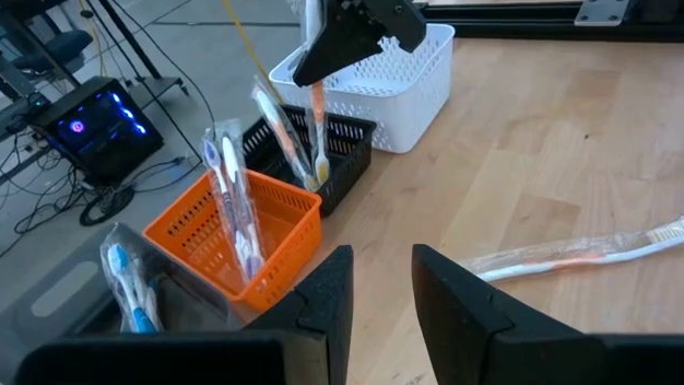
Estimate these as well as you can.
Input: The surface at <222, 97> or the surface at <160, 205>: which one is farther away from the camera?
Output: surface at <222, 97>
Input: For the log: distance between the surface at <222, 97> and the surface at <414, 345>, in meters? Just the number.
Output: 2.64
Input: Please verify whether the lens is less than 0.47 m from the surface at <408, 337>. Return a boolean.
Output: true
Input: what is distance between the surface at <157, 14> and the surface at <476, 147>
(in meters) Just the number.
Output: 5.29
